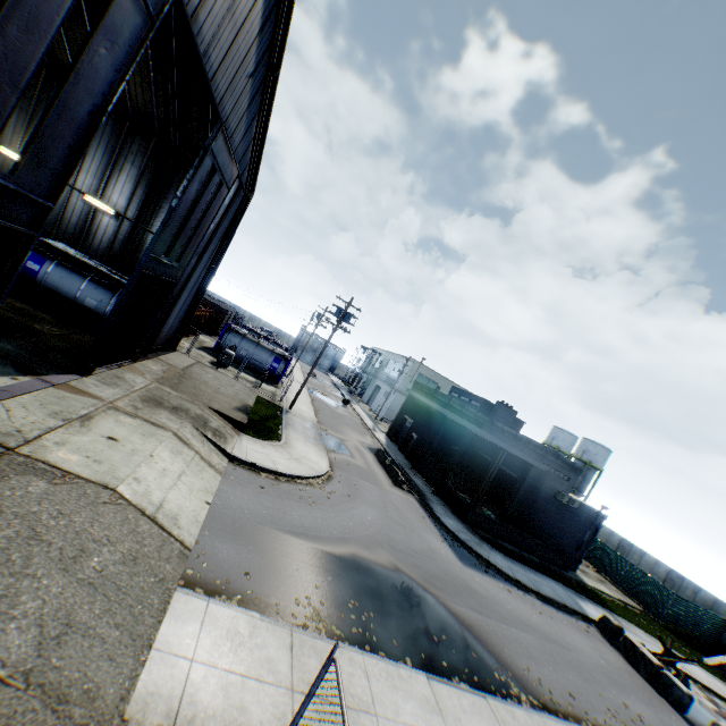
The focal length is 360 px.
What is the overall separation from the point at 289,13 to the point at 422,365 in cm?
4249

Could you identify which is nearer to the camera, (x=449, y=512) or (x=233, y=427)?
(x=233, y=427)

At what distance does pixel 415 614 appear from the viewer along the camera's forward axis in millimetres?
11477

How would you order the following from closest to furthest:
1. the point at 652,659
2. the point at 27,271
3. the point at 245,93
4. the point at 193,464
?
the point at 193,464 < the point at 245,93 < the point at 652,659 < the point at 27,271

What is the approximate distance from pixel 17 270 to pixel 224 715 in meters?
9.31

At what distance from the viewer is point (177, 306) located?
67.1 feet

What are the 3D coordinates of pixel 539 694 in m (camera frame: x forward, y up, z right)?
(10.94, -10.00, 5.31)

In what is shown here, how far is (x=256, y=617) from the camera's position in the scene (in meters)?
7.82

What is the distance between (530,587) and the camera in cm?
1897

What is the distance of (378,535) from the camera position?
609 inches

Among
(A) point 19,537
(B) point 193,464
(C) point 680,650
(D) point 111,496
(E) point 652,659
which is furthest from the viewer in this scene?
(C) point 680,650

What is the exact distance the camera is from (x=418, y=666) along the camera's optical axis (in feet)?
30.6

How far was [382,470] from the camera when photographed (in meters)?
26.5

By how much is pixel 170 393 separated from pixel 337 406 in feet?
93.5

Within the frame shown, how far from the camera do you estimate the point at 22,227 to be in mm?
7289

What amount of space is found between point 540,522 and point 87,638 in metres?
28.1

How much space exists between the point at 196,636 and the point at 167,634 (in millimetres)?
531

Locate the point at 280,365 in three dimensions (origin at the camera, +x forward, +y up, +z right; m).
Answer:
(35.12, -0.27, -7.96)

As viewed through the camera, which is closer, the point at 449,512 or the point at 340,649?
the point at 340,649

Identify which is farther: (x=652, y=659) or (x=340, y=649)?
(x=652, y=659)

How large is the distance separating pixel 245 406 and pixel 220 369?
9.41 meters

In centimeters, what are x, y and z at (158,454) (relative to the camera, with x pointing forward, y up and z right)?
(1097, -276, -619)

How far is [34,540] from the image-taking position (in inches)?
244
